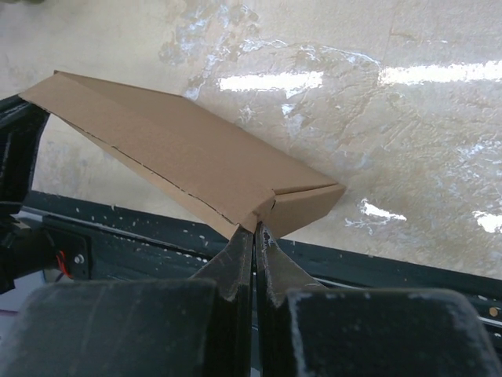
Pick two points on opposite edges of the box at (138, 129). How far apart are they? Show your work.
Physical span: about 20.8 cm
Edges: (47, 78), (307, 224)
Span in the image = sqrt((307 - 47)^2 + (224 - 78)^2) = 298 px
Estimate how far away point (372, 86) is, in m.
0.243
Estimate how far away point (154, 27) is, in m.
0.338
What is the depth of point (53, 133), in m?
0.461
